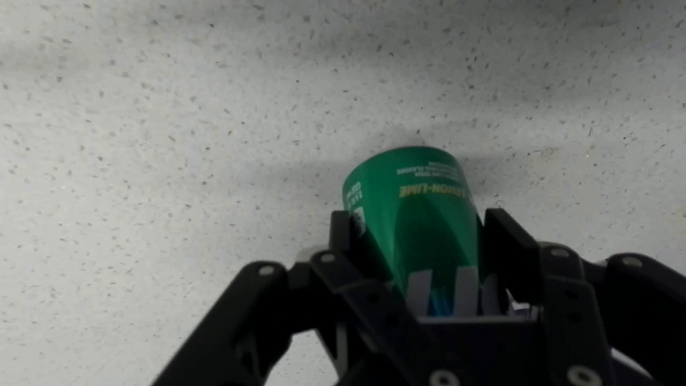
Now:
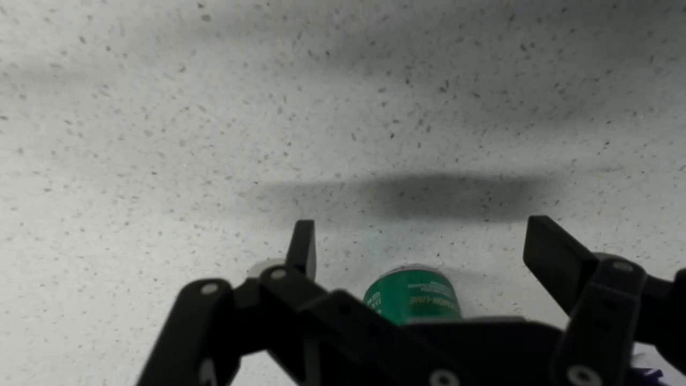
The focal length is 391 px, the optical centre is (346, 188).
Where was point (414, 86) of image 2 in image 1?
out of view
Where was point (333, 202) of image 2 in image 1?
[301, 57]
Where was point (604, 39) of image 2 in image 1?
out of view
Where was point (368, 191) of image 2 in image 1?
[342, 42]
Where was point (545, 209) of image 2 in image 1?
[534, 75]
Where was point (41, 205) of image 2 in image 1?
out of view
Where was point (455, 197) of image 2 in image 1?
[438, 55]
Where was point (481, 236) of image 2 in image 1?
[464, 108]
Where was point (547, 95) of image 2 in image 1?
out of view
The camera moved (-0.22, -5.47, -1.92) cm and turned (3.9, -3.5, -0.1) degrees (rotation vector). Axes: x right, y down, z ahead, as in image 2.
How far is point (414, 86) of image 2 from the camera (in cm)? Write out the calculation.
Match in image 1: out of view, so can't triangulate
Estimated depth ≈ 16.8 cm
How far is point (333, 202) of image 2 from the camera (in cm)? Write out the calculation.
Match in image 1: (301, 57)
Lens distortion: small
Without the rotation = (301, 57) rotated by (-3.9, 3.5, 0.1) degrees = (326, 87)
Shift in y = 87 − 202 = -115 px
Pixels from centre = 87 − 188 = -101 px
Depth = (focal length × move down − pixels from centre × move ahead) / shift = (391 × (-5.47) − (-101) × (-1.92)) / (-115) = (-2138.77 − 193.92) / (-115) = -2332.69 / (-115) = 20.3 cm
